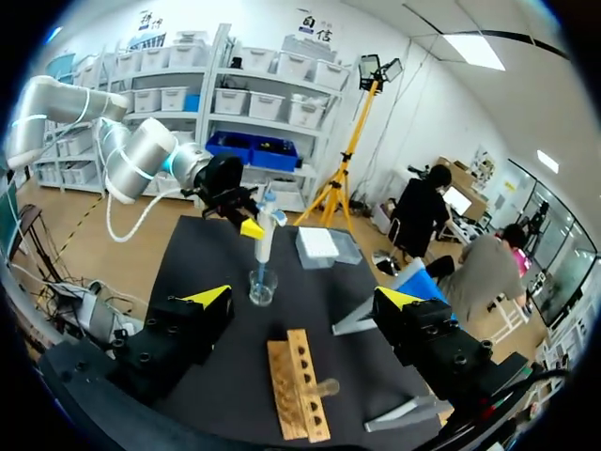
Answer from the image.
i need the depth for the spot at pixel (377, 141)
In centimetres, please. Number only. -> 232.6
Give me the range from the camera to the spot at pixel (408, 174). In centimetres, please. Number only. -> 205.2
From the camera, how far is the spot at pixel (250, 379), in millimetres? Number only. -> 300
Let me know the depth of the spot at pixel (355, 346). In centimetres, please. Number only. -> 41.9
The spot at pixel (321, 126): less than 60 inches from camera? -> No
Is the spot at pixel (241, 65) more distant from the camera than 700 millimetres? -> Yes
